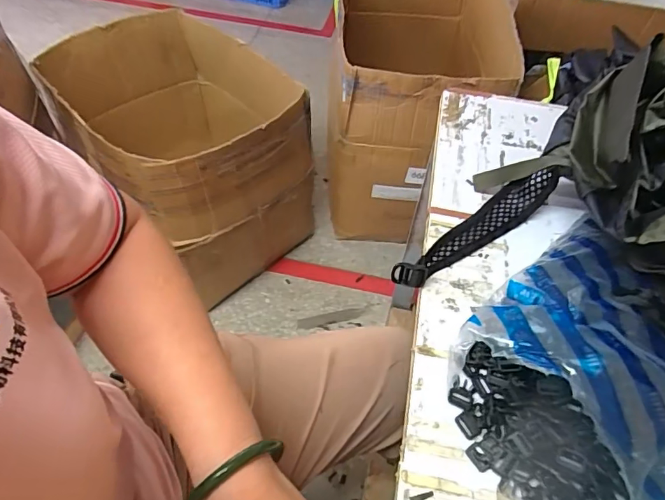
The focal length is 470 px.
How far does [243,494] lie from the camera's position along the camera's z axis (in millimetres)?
262

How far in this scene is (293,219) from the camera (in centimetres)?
127.6

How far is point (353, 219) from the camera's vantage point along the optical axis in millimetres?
1385

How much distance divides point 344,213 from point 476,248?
86.6cm

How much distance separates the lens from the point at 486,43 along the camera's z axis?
161.7cm

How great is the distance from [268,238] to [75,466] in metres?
1.04

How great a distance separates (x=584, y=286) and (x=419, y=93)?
2.394ft

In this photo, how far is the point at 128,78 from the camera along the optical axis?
1314 mm

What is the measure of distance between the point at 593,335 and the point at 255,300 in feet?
3.38

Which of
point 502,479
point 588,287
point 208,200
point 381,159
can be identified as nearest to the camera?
point 502,479

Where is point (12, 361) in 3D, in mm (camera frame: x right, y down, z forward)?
(-140, 49, 203)

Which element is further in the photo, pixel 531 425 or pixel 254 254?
pixel 254 254

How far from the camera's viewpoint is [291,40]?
212.6cm

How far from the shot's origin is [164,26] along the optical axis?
1.24 meters

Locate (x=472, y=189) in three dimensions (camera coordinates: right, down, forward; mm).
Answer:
(179, -77, 592)

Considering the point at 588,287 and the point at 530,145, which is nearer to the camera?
the point at 588,287

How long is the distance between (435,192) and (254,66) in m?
0.85

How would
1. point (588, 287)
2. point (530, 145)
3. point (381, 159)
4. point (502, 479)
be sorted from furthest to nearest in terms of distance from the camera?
point (381, 159) → point (530, 145) → point (588, 287) → point (502, 479)

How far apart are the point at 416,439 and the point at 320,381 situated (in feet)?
0.47

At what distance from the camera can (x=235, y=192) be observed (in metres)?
1.06

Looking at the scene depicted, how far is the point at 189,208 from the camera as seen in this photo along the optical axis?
3.365 ft

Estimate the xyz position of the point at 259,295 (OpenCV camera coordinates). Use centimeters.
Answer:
(-20.7, 12.9, 132.0)

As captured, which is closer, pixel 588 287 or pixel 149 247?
pixel 149 247
